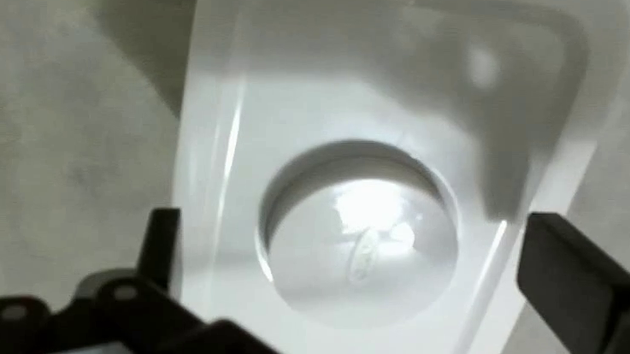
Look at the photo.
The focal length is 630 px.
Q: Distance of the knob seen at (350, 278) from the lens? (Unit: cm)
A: Its depth is about 19.0 cm.
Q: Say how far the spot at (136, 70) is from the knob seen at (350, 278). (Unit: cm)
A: Looks like 19.1 cm.
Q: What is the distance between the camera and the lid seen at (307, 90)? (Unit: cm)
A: Close to 16.0 cm.
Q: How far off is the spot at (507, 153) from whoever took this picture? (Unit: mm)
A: Close to 176 mm.
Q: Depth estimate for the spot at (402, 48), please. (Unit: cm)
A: About 15.7 cm.
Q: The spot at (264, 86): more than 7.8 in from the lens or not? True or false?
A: False
